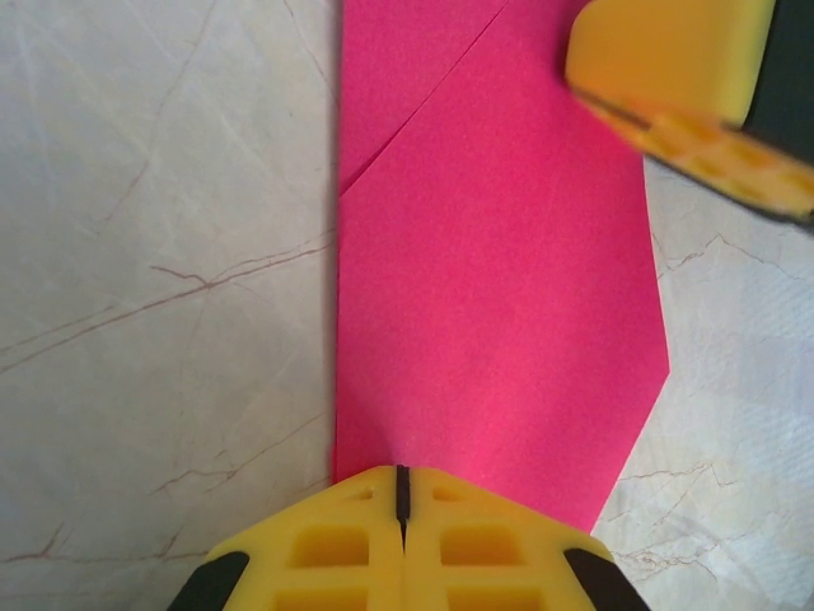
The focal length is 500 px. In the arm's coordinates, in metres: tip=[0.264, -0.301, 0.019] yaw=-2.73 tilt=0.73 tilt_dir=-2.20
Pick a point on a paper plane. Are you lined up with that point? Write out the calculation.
Paper plane: pixel (496, 293)
Where the gripper would land if it went straight down: (392, 489)
Offset right in the picture: about 0.026 m
Offset up in the picture: about 0.037 m
Picture right, in the arm's axes = (cos(yaw), sin(yaw)) = (cos(-2.73), sin(-2.73)) = (-0.916, -0.400)
Picture up, in the arm's axes = (-sin(yaw), cos(yaw)) = (0.400, -0.916)
Move = offset right * picture right + offset up * picture up = 0.026 * (-0.916, -0.400) + 0.037 * (0.400, -0.916) = (-0.009, -0.044) m
New position = tip + move = (0.264, -0.301) + (-0.009, -0.044) = (0.255, -0.345) m
Distance to move = sqrt((-0.009)^2 + (-0.044)^2) = 0.045 m
Lined up (within 0.02 m)? 0.045 >= 0.02, so no
